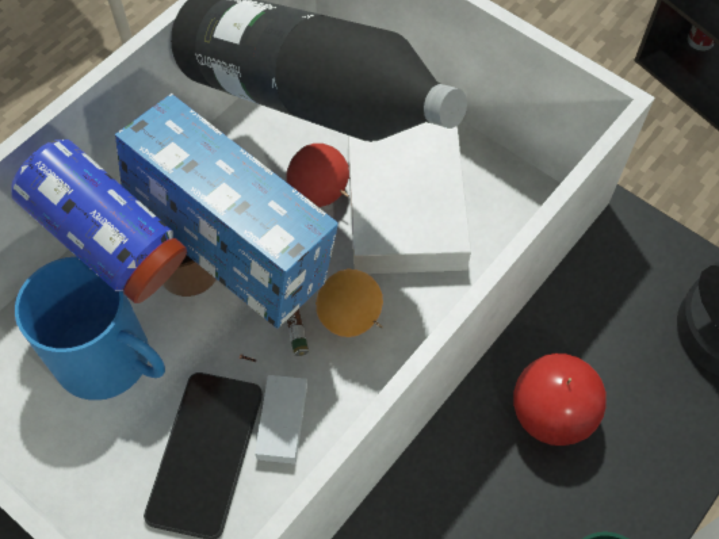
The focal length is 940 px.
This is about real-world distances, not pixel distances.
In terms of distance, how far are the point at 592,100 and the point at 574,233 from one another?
12.9 cm

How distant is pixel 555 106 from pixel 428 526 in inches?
16.16

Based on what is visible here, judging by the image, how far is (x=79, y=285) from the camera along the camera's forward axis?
2.778ft

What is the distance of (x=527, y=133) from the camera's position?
0.957m

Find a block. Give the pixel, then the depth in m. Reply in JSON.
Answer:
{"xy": [280, 419], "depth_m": 0.835}

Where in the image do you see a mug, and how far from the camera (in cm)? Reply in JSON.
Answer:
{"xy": [79, 317], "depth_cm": 89.2}

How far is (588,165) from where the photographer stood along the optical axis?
0.786 meters

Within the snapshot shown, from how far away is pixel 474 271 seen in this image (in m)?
0.928

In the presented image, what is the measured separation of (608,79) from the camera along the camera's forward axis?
2.728ft

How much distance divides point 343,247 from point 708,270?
1.138ft

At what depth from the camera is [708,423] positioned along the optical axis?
855mm

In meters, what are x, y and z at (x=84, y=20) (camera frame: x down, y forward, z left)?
(-0.601, 2.296, 0.665)

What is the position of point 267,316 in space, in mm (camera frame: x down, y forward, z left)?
(40, 809, 79)

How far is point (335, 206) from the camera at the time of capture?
965mm

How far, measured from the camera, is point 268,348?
0.888m

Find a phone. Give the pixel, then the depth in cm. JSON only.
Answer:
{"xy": [203, 457], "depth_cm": 82.8}

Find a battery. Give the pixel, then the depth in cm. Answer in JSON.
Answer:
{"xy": [297, 335], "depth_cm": 87.9}

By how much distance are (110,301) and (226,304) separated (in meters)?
0.109

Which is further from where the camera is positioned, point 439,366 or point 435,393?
point 435,393
